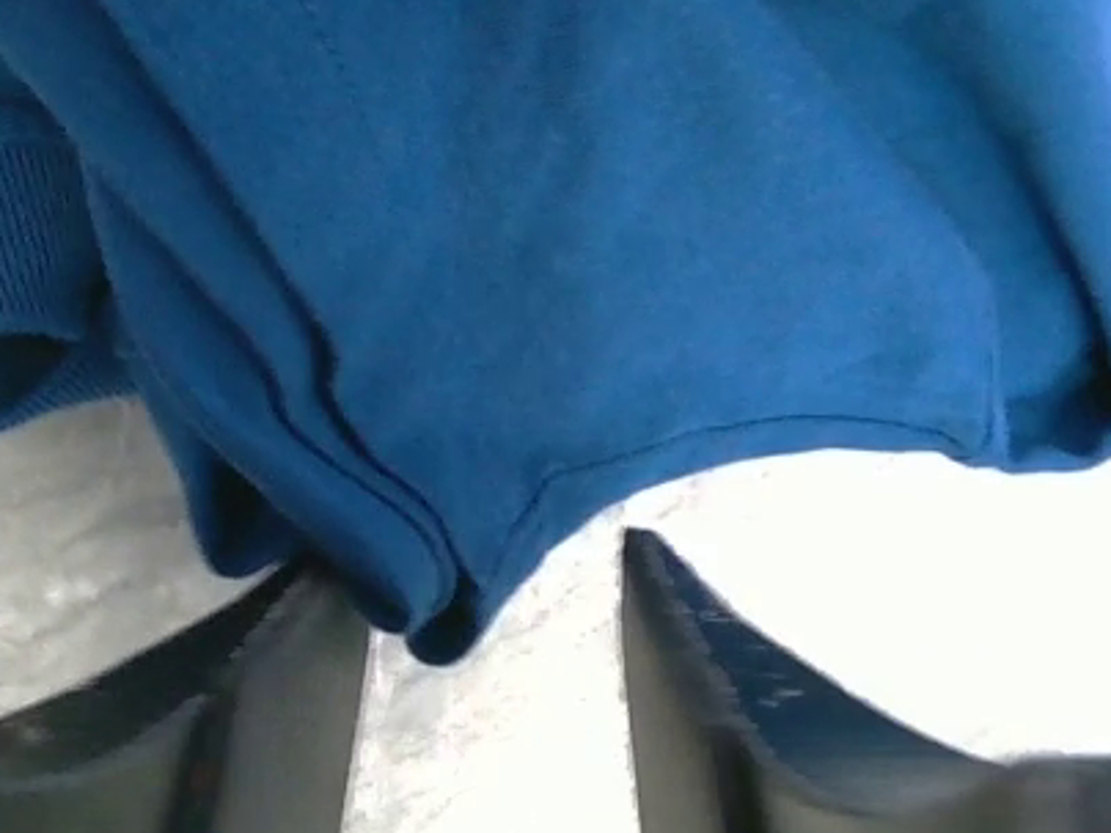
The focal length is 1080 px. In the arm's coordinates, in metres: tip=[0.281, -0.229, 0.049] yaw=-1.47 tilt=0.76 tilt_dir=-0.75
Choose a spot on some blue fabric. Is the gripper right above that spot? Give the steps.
Blue fabric: at (515, 138)
Where the gripper would land: (454, 515)
Error right in the image ~ 0.008 m
Error up in the image ~ 0.053 m
Image right, in the arm's axes = (cos(yaw), sin(yaw)) = (cos(-1.47), sin(-1.47)) = (0.101, -0.995)
Image up, in the arm's axes = (-sin(yaw), cos(yaw)) = (0.995, 0.101)
Move = error right * image right + error up * image up = 0.008 * (0.101, -0.995) + 0.053 * (0.995, 0.101) = (0.054, -0.003) m
Goal = tip + move = (0.281, -0.229) + (0.054, -0.003) = (0.335, -0.232) m
Distance to move = sqrt(0.054**2 + (-0.003)**2) = 0.054 m
Lined up (within 0.02 m)? 0.054 >= 0.02, so no
